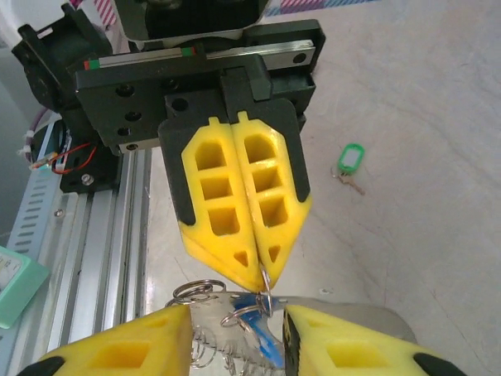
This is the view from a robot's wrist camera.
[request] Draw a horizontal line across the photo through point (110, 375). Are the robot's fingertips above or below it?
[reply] above
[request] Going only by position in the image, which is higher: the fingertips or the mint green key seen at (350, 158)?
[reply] the mint green key seen at (350, 158)
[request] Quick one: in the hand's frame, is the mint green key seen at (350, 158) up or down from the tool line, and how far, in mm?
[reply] 49 down
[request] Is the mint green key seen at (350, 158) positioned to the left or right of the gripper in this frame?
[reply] right
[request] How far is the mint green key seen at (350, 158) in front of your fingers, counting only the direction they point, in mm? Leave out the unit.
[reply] 285
